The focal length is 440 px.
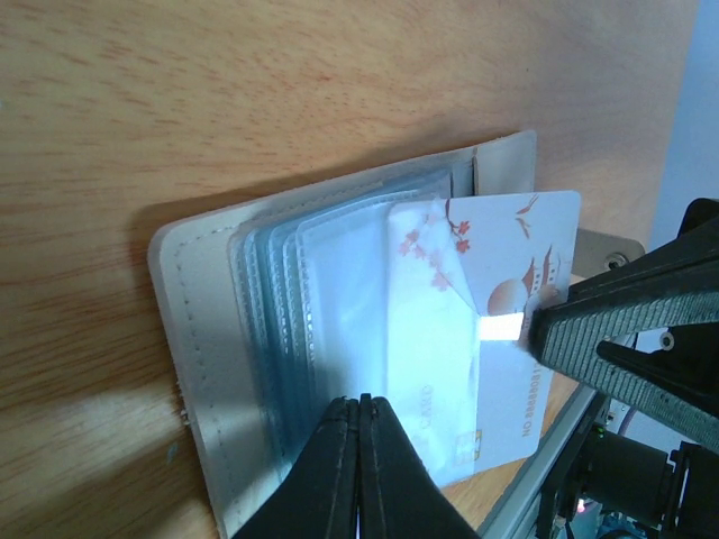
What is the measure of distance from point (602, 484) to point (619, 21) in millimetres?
349

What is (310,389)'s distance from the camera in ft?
0.30

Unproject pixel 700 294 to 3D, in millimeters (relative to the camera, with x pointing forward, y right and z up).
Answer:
(107, 84, -7)

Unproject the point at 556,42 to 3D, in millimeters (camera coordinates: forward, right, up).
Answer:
(184, 85, 95)

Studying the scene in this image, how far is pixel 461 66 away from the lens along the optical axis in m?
0.13

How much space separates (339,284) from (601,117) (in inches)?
9.74

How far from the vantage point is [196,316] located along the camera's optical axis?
0.07 meters

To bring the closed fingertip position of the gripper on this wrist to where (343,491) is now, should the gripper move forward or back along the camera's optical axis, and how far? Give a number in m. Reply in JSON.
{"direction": "back", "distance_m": 0.032}

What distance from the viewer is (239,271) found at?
0.08 metres

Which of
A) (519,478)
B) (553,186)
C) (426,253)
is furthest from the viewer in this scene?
(519,478)

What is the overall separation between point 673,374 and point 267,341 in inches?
5.10

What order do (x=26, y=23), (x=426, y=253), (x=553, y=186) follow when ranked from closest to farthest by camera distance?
1. (x=26, y=23)
2. (x=426, y=253)
3. (x=553, y=186)

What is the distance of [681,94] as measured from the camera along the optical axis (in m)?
0.53

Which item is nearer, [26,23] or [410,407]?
[26,23]

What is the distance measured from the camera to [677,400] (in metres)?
0.12

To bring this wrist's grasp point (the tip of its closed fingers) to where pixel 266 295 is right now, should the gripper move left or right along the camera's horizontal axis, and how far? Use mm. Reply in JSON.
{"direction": "left", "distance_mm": 17}

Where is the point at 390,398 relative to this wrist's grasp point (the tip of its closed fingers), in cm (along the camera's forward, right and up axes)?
(1.3, 0.8, 0.1)

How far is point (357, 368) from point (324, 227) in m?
0.03

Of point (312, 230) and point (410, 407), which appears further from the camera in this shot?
point (410, 407)

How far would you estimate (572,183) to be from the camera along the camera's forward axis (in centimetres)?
24.1

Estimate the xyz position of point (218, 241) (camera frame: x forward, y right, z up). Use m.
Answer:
(0.074, -0.023, 0.004)

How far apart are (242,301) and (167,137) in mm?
30

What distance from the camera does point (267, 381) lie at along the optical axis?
86mm

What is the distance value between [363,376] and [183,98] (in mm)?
67

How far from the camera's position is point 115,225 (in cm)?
6.4

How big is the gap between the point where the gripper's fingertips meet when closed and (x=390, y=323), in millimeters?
23

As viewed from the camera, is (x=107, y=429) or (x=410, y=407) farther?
(x=410, y=407)
